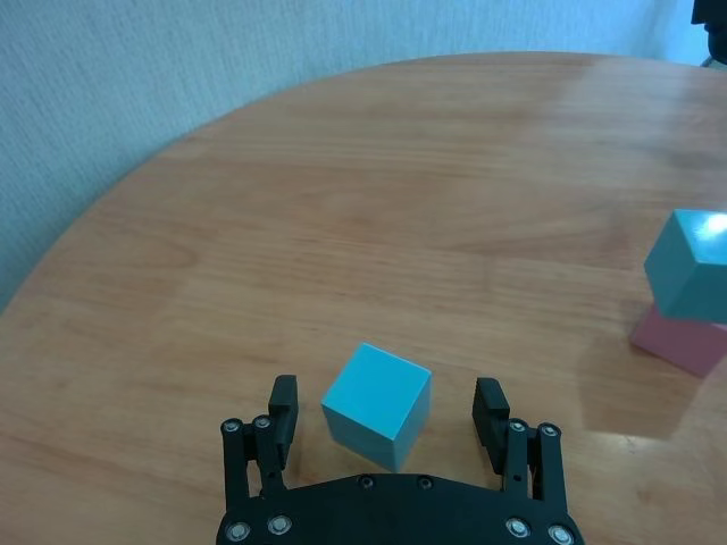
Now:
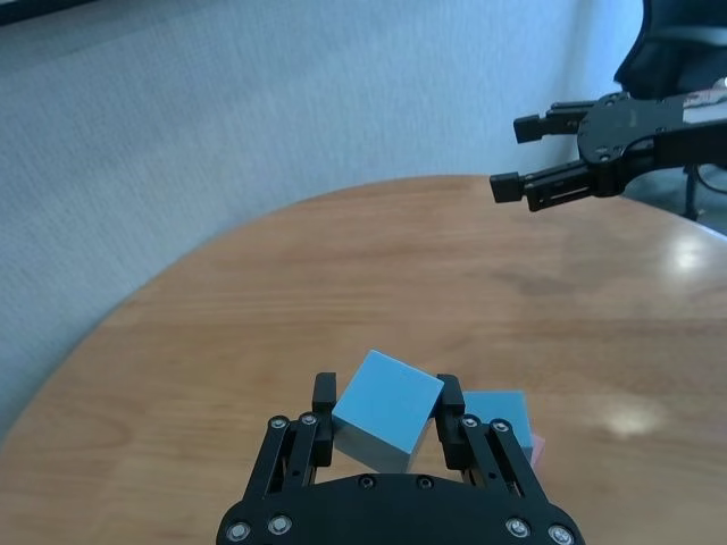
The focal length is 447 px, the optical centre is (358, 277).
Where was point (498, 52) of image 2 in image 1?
out of view
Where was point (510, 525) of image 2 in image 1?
on the gripper
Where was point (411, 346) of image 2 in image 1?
[538, 204]
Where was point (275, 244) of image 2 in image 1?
[359, 99]
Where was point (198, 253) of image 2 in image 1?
[268, 101]
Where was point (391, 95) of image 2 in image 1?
out of view
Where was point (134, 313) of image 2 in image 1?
[196, 149]
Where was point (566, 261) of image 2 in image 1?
[725, 140]
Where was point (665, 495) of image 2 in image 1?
out of view
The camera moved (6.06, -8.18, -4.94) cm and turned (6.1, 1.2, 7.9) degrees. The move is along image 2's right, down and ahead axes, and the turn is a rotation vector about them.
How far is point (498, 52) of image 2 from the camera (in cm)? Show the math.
Match in image 1: out of view, so can't triangulate
Estimated depth: about 94.0 cm
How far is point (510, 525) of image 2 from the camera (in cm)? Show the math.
Match in image 1: it moves with the camera, so can't triangulate
Estimated depth: about 9.6 cm
